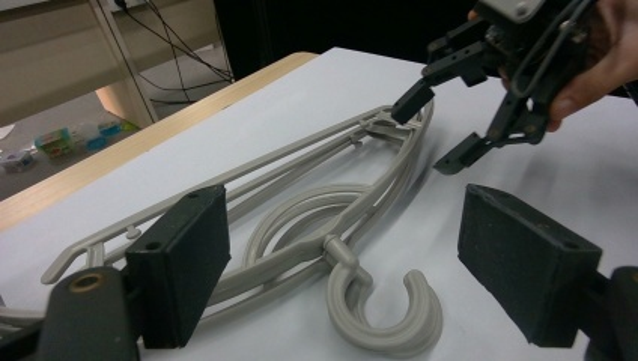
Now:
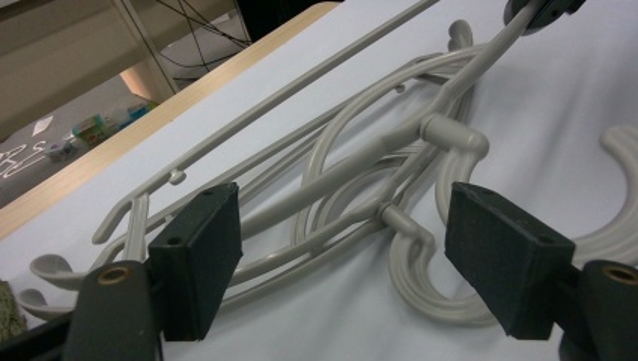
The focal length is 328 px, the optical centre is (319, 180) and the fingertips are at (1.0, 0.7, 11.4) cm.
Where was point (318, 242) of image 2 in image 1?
[271, 277]
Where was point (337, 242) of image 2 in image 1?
[289, 278]
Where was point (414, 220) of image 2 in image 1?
[357, 260]
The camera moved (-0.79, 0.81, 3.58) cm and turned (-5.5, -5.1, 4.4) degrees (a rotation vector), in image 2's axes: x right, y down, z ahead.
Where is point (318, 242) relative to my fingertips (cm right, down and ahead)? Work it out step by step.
Match in image 1: (271, 277)
Lens distortion: small, but the shift is too small to rely on once the turn is undone
Estimated depth ≈ 21.5 cm
Right of the camera = (x - centre x) * depth / focal length = (318 - 319) * 21.5 / 328 = -0.1 cm
Down from the camera = (y - centre y) * depth / focal length = (242 - 180) * 21.5 / 328 = 4.1 cm
From the fingertips = (right, down, depth) - fingertips = (-0.1, 4.1, 21.5) - (1.0, 0.7, 11.4) = (-1.1, 3.4, 10.1) cm
Between the fingers? no
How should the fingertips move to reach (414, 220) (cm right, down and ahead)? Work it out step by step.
Match in image 1: (357, 260)
Lens distortion: small
Corrected for the turn = (357, 260) rotated by (5.5, 5.1, -4.4) degrees = (391, 224)
Parallax in x = 391 - 414 = -23 px
Pixels from centre = 391 - 319 = 72 px
Depth = (focal length * move right - pixels from centre * move ahead) / parallax = (328 * (-0.79) - 72 * 3.58) / (-23) = (-259.12 - 257.76) / (-23) = -516.88 / (-23) = 22.5 cm
Right of the camera = (x - centre x) * depth / focal length = (414 - 319) * 22.5 / 328 = 6.5 cm
Down from the camera = (y - centre y) * depth / focal length = (220 - 180) * 22.5 / 328 = 2.7 cm
From the fingertips = (right, down, depth) - fingertips = (6.5, 2.7, 22.5) - (1.0, 0.7, 11.4) = (5.5, 2.0, 11.1) cm
Between the fingers? no
